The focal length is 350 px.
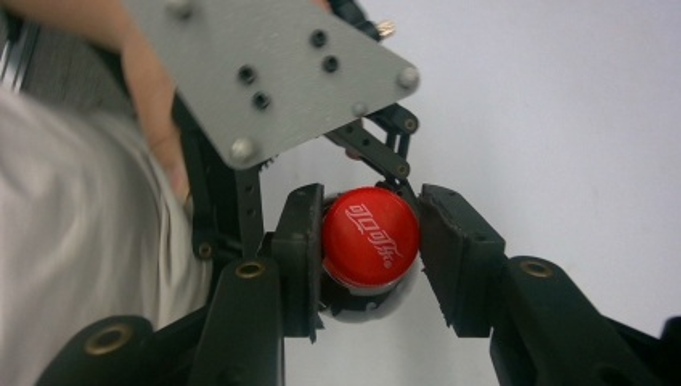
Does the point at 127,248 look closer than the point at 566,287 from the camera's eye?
No

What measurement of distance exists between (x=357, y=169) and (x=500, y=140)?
0.461 feet

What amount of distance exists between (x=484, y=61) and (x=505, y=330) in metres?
0.348

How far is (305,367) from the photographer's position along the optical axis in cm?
27.6

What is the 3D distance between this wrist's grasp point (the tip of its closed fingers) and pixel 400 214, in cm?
1.1

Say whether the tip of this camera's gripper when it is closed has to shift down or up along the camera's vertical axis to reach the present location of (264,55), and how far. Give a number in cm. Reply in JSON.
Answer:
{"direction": "up", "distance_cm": 5.0}

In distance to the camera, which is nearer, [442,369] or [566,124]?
[442,369]

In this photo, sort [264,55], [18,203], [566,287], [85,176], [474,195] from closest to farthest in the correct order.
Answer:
[566,287], [264,55], [18,203], [85,176], [474,195]

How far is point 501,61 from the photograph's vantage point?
0.357 meters

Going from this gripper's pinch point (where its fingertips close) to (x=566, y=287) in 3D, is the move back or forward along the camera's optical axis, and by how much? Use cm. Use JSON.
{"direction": "back", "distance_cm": 4.7}

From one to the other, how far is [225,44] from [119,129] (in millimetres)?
315

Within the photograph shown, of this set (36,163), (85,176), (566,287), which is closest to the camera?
(566,287)

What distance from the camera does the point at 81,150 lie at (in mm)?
281

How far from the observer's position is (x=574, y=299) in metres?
0.062

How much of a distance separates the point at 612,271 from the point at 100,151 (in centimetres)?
45.4

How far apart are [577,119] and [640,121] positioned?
0.062 metres

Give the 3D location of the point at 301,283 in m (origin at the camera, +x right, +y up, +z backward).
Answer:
(-0.009, -0.020, -0.077)

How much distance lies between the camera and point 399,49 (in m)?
0.360

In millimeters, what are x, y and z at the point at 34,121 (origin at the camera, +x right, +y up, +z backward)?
(-233, 54, -265)

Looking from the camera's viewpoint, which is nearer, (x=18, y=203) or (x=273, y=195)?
(x=18, y=203)

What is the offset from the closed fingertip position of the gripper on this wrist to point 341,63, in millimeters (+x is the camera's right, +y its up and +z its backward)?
(-8, 49, -3)

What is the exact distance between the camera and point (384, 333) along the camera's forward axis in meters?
0.284

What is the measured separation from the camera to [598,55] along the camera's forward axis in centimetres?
36.1

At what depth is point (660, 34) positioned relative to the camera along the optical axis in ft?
1.211

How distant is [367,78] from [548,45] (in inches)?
13.47

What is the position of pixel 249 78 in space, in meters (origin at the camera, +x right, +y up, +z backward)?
(-0.029, 0.037, -0.112)

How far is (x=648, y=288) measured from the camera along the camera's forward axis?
0.971 feet
